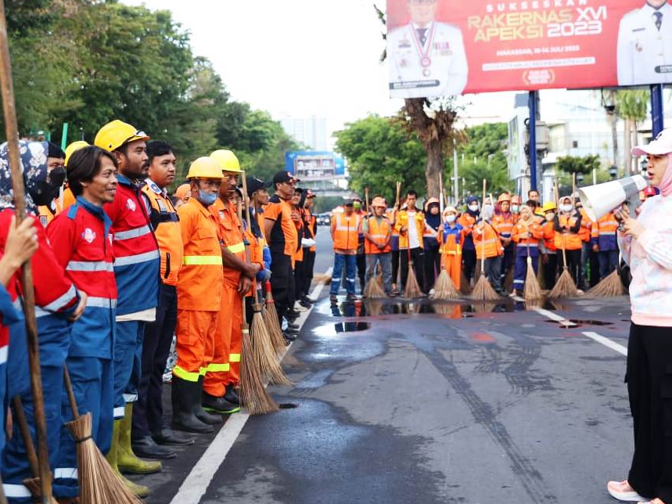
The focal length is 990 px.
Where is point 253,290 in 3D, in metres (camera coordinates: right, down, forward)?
(-0.70, 0.33, 8.26)

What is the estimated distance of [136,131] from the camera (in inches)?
235

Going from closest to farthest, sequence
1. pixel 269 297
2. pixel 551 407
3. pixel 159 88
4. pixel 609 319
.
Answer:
pixel 551 407 → pixel 269 297 → pixel 609 319 → pixel 159 88

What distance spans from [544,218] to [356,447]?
1274 cm

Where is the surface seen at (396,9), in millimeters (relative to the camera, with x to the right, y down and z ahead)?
(1337, -5393, 22121)

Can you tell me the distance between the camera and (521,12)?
2203 cm

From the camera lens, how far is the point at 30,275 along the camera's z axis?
123 inches

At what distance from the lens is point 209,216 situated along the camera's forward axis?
283 inches

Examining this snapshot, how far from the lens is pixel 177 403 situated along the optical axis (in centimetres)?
706

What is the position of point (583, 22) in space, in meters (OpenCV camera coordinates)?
(5.43, -5.04, 21.98)

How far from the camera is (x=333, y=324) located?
13606mm

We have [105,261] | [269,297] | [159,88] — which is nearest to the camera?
[105,261]

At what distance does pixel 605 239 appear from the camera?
17.7m

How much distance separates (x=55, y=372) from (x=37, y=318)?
0.25 m

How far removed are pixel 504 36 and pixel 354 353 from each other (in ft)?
43.3

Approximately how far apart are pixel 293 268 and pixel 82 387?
9022 millimetres

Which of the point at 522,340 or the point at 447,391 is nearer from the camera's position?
the point at 447,391

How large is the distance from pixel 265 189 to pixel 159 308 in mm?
4543

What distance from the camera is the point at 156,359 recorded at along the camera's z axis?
264 inches

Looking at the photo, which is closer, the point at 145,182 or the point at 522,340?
the point at 145,182

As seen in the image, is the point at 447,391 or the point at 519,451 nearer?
the point at 519,451

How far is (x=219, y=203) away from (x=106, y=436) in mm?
3265

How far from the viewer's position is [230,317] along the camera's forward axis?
7552 millimetres
